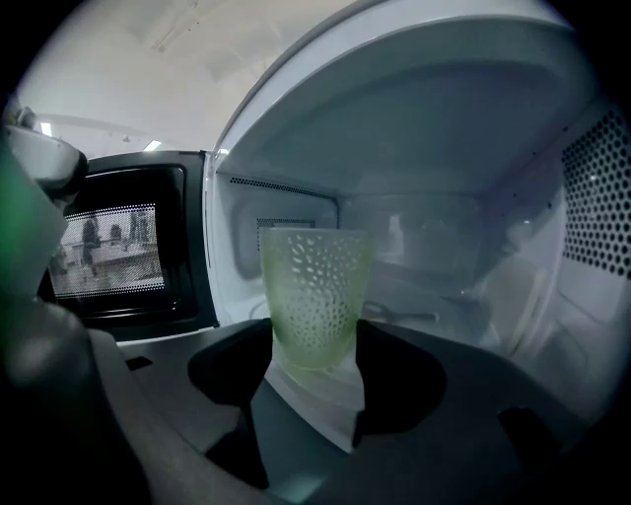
the spot at pixel x=239, y=176 range from camera: 17 centimetres
the spot at pixel x=263, y=142 depth from viewpoint: 10 centimetres
measured depth of the spot at pixel x=287, y=197: 25 centimetres
the spot at pixel x=210, y=193 distance to camera: 15 centimetres
sensor-to-spot at pixel x=240, y=217 distance: 18 centimetres
